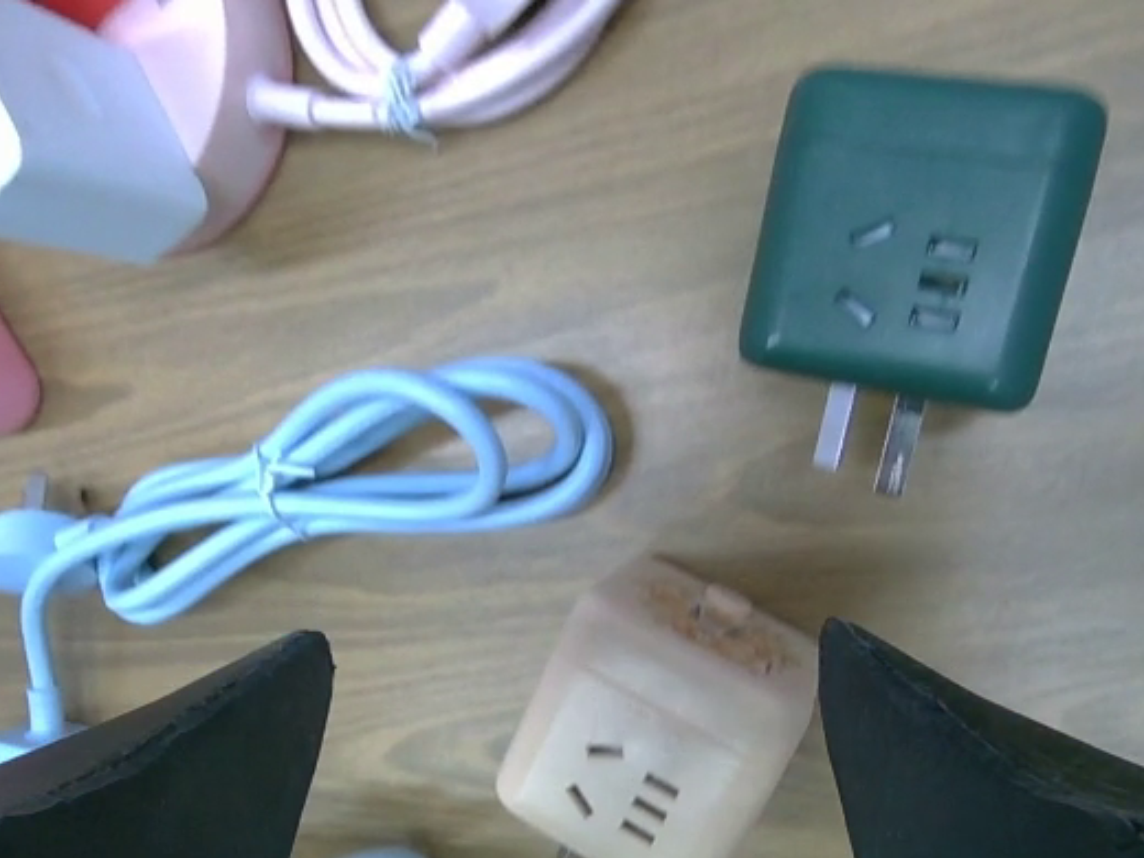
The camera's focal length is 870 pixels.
> If you trim the photo inward from its left edge, which gets cut off first, the beige square plug or the white charger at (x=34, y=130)?
The white charger.
> In the camera image, which way does the gripper travel when it goes straight from the beige square plug over to the white charger: right or left?
Left.
> Would a line sliding down from the top of the photo reach the white charger before the beige square plug?
Yes.
